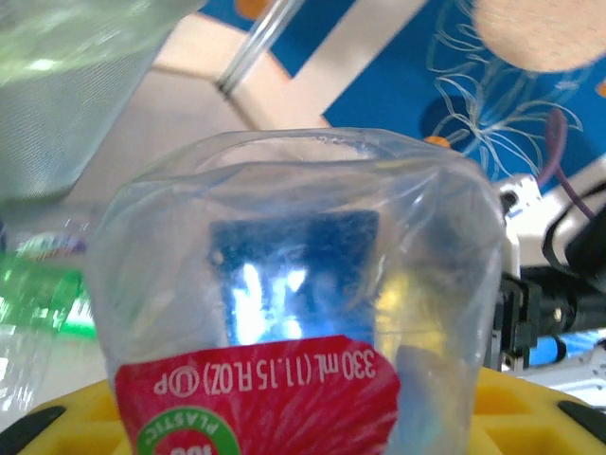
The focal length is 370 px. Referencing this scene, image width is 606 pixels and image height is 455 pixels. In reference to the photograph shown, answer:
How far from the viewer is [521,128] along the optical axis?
656 mm

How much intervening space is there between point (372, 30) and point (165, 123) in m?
0.45

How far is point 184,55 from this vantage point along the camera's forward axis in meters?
0.78

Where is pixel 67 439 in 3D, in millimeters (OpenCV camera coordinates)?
(-36, 33, 57)

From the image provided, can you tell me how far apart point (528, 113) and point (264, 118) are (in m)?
0.56

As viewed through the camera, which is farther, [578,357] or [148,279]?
[578,357]

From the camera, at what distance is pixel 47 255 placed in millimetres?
345

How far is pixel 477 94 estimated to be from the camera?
0.68m

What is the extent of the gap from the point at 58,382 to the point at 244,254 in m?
0.35

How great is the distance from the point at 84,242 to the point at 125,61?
189 millimetres

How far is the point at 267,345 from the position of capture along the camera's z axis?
0.05 m

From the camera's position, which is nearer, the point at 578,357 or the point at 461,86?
the point at 578,357

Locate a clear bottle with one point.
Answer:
(294,275)

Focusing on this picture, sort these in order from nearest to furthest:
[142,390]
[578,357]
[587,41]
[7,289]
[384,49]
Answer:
[142,390] → [7,289] → [578,357] → [587,41] → [384,49]

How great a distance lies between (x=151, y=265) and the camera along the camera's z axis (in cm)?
6.3

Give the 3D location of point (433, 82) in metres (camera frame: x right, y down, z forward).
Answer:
(0.250, -0.278, 0.715)

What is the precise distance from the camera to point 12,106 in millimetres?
261

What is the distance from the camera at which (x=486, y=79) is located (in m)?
0.67
